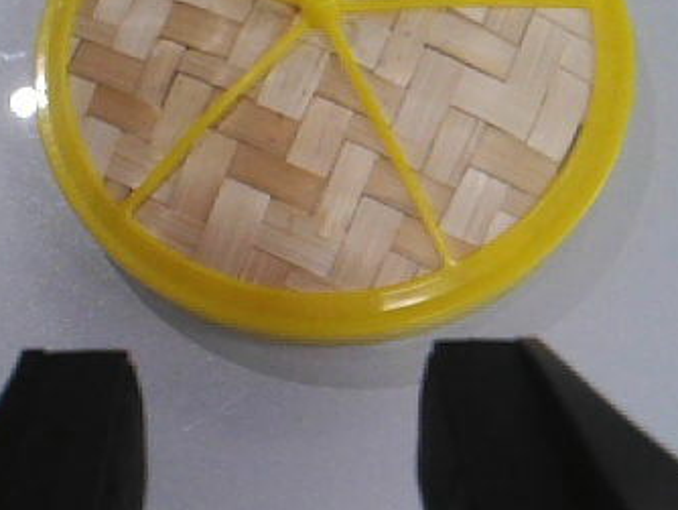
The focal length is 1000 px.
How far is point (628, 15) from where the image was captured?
0.375 m

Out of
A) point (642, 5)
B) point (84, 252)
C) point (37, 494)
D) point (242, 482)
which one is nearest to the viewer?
point (37, 494)

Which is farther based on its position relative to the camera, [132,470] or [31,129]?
[31,129]

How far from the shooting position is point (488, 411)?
3.91 inches

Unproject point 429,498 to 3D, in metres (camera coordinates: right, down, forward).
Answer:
(0.009, 0.026, 0.111)

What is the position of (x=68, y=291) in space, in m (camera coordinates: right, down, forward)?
(-0.099, 0.014, 0.363)

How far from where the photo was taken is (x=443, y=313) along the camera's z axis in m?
0.343

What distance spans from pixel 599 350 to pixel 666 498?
0.920ft

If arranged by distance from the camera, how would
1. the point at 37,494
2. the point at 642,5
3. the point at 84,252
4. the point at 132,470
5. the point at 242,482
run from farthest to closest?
the point at 642,5, the point at 84,252, the point at 242,482, the point at 132,470, the point at 37,494

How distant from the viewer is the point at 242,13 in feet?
1.169

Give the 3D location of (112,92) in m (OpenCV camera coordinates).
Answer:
(-0.084, -0.060, 0.361)

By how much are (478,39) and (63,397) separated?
28.8 cm

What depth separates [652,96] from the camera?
0.385 m

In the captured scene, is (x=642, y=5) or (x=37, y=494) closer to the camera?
(x=37, y=494)

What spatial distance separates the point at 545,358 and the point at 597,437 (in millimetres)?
16

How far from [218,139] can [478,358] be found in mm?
253

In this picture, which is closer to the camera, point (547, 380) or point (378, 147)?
point (547, 380)

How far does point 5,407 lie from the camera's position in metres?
0.093

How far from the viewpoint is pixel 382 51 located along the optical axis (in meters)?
0.350

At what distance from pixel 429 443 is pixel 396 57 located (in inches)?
10.16

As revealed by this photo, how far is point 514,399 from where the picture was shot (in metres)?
0.100

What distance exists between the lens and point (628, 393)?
1.149 feet

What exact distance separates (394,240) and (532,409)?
9.61 inches
